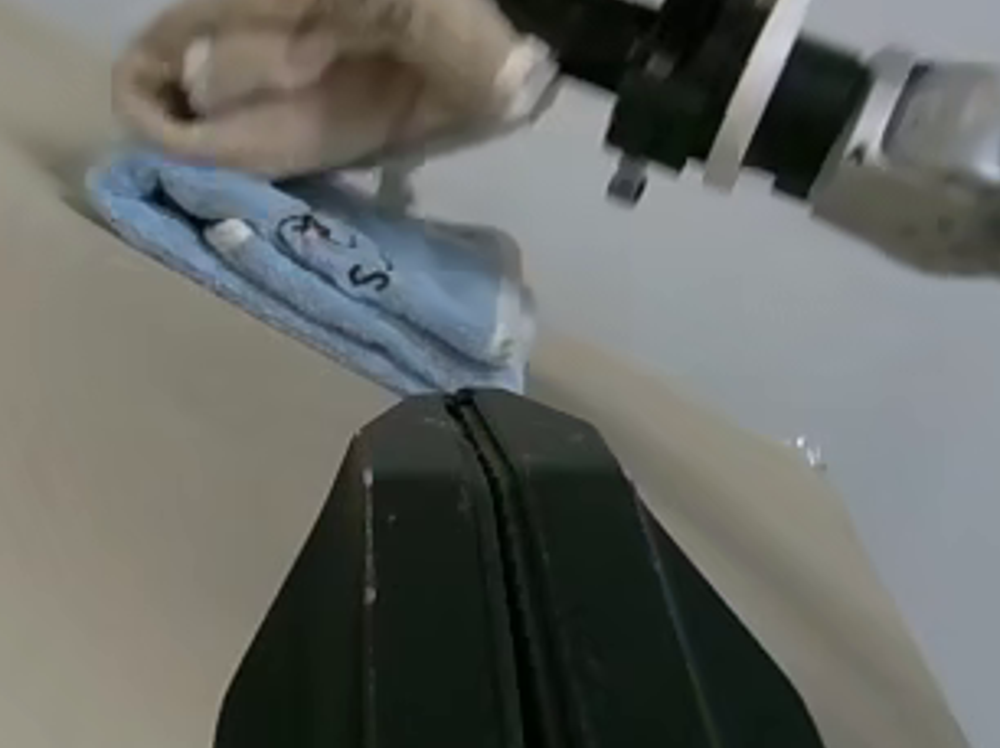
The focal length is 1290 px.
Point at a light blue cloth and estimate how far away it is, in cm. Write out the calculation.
Position in the image: (419, 305)
Edges: (90, 195), (531, 339)
Apparent size = sqrt((531 - 90)^2 + (339 - 195)^2) = 464 px
Real size ≈ 15.5 cm
Depth = focal length * real size / apparent size = 1290 * 15.5 / 464 = 43.1 cm
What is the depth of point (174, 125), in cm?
42.8
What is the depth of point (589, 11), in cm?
40.5
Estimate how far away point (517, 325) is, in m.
0.43
